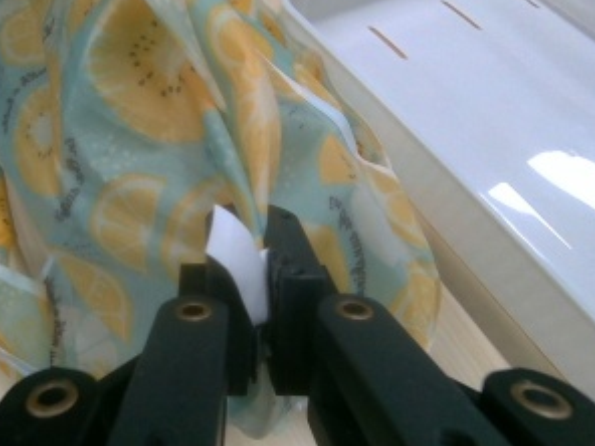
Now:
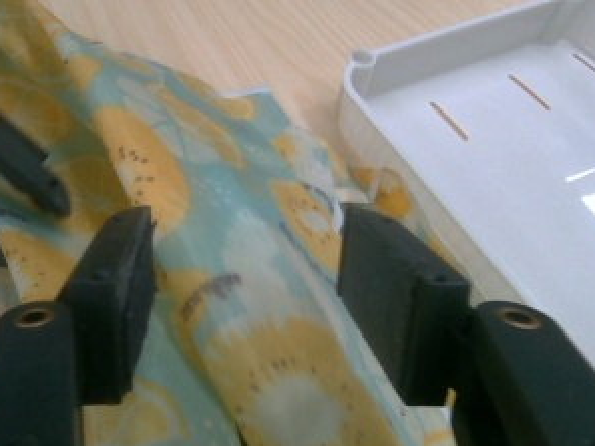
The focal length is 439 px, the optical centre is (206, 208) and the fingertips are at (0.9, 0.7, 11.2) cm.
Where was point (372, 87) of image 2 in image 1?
[311, 12]
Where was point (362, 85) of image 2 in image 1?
[301, 6]
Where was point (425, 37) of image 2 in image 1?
out of view
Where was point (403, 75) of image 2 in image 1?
out of view
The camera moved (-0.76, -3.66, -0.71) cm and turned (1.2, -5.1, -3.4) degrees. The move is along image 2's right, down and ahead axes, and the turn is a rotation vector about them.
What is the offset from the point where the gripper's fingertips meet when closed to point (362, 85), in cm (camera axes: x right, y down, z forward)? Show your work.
Same point in image 1: (301, 6)
Lens distortion: small
Corrected for the turn = (301, 6) rotated by (-1.2, 5.1, 3.4) degrees = (354, 19)
Parallax in y = 19 - 85 = -66 px
Pixels from centre = 19 - 208 = -189 px
Depth = (focal length × move down - pixels from centre × move ahead) / parallax = (439 × (-3.66) - (-189) × (-0.71)) / (-66) = (-1606.74 - 134.19) / (-66) = -1740.93 / (-66) = 26.4 cm
Right of the camera ≈ 9.5 cm
Down from the camera ≈ -7.5 cm
From the fingertips = (right, down, depth) - fingertips = (9.5, -7.5, 26.4) - (0.9, 0.7, 11.2) = (8.6, -8.2, 15.2) cm
Between the fingers? no
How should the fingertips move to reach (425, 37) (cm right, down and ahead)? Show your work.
Same point in image 1: out of view, so can't triangulate
Estimated depth ≈ 26.2 cm
Right of the camera ≈ 13.2 cm
Down from the camera ≈ -10.4 cm
From the fingertips = (right, down, depth) - fingertips = (13.2, -10.4, 26.2) - (0.9, 0.7, 11.2) = (12.3, -11.1, 15.0) cm
Between the fingers? no
